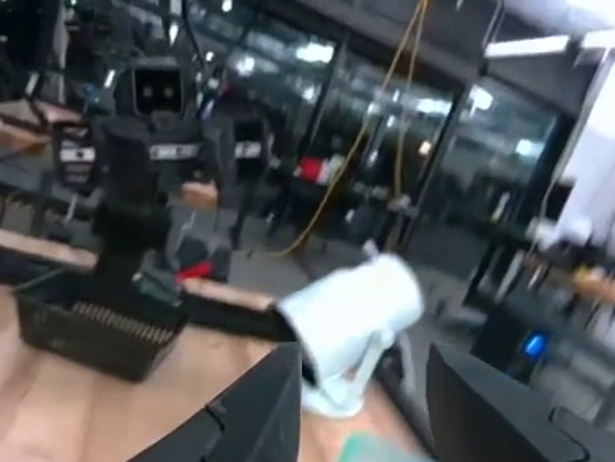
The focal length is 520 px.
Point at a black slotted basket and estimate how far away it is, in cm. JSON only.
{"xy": [108, 326], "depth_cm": 49.0}
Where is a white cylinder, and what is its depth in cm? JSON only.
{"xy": [361, 302], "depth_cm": 55.3}
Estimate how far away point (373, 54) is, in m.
4.028
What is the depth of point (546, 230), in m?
3.490
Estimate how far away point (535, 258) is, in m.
3.464
